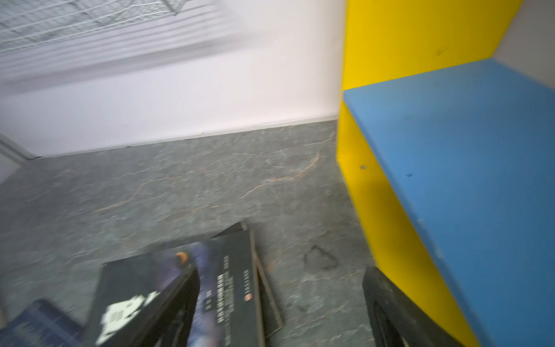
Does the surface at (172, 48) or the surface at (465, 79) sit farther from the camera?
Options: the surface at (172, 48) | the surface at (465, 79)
the surface at (172, 48)
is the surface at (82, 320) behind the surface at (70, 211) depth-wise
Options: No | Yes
No
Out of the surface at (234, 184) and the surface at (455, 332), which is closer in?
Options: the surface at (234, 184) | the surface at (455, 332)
the surface at (455, 332)
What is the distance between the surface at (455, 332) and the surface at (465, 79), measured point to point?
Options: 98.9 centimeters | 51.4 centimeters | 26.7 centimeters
26.7 centimeters
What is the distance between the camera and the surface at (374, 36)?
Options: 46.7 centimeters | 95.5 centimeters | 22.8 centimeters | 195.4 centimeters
22.8 centimeters
